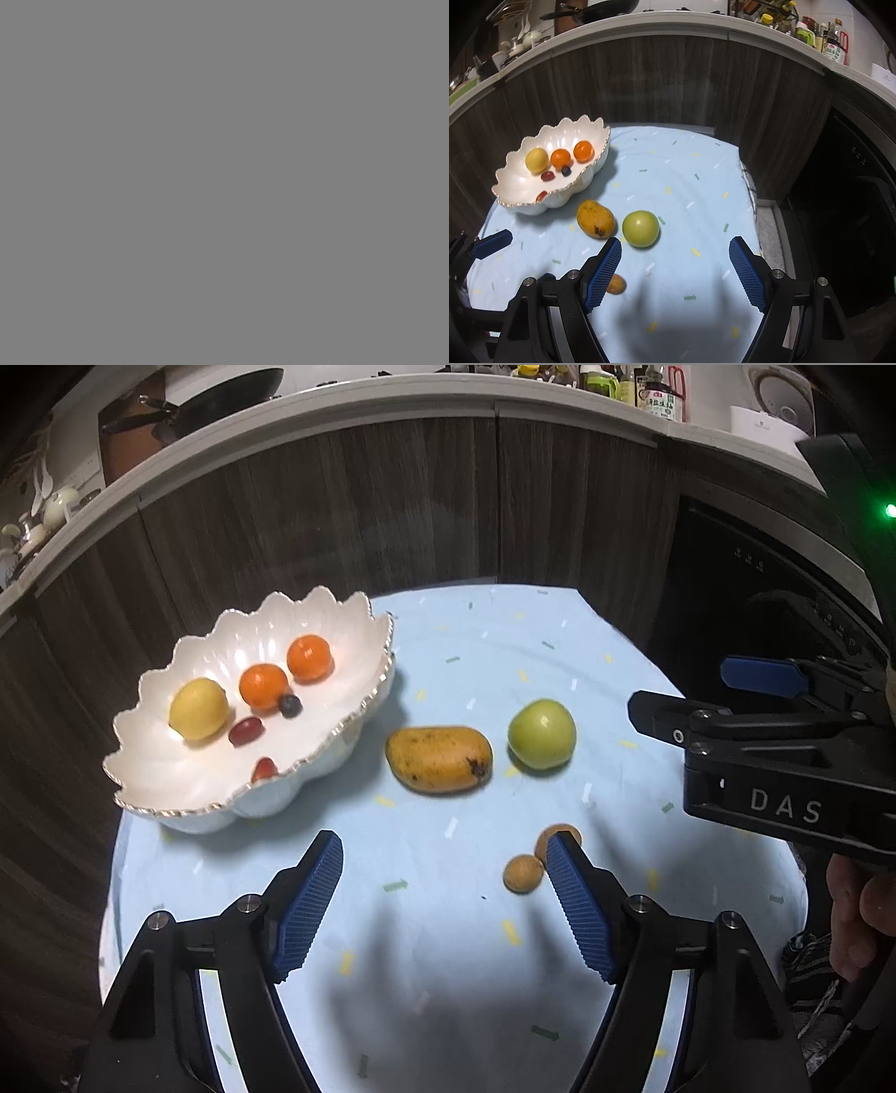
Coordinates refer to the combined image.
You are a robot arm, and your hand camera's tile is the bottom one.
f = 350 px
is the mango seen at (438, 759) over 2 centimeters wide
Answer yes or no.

yes

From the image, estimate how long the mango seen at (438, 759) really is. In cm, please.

around 6.9 centimeters

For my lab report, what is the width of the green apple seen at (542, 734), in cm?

around 4.7 centimeters

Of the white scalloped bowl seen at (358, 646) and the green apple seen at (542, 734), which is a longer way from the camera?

the white scalloped bowl

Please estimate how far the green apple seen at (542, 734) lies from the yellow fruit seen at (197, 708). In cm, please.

around 28.0 centimeters

